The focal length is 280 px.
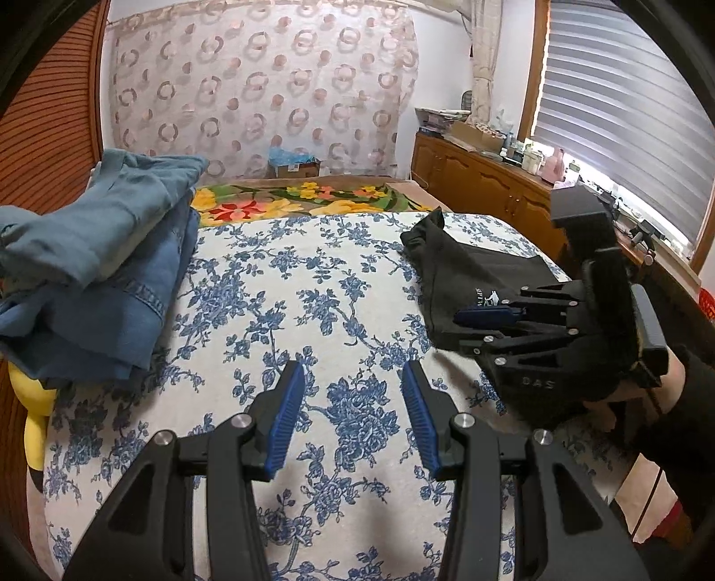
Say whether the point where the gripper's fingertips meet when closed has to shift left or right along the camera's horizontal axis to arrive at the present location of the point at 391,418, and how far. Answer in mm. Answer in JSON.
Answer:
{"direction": "right", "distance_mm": 26}

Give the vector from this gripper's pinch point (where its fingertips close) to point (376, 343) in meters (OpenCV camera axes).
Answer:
(0.018, 0.004, 0.097)

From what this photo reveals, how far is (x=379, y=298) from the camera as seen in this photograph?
0.887ft

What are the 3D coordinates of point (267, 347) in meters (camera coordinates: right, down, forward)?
(-0.071, 0.040, 0.212)

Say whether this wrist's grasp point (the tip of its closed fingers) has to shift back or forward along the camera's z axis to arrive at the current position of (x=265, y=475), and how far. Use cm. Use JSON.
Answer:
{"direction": "back", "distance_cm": 6.9}

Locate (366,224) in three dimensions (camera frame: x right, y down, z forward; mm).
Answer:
(16, -105, 386)

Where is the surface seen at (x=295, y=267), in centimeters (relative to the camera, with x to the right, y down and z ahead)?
(-6.6, -3.3, 29.5)

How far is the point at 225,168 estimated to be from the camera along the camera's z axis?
5.524 ft

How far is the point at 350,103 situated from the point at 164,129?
1.366 meters

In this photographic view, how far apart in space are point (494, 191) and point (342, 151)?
1.163 m

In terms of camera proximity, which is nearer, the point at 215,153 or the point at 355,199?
the point at 355,199

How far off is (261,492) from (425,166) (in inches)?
90.47

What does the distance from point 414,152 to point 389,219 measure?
2077 mm

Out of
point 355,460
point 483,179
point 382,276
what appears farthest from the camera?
point 483,179

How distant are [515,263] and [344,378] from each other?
304 mm

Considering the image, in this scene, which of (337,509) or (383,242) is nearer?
(337,509)

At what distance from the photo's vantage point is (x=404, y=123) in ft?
6.203

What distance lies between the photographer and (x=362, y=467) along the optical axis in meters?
0.148

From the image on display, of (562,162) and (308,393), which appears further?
(562,162)

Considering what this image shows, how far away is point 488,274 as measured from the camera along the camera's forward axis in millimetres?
267

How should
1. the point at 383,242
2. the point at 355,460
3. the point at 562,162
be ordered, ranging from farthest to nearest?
the point at 562,162, the point at 383,242, the point at 355,460

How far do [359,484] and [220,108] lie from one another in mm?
2092

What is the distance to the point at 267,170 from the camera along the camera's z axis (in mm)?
1790

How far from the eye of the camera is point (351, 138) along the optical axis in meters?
1.847

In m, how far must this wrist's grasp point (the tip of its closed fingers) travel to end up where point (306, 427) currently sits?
0.070

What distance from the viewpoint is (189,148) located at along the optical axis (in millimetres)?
1471

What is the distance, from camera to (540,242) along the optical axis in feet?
3.834
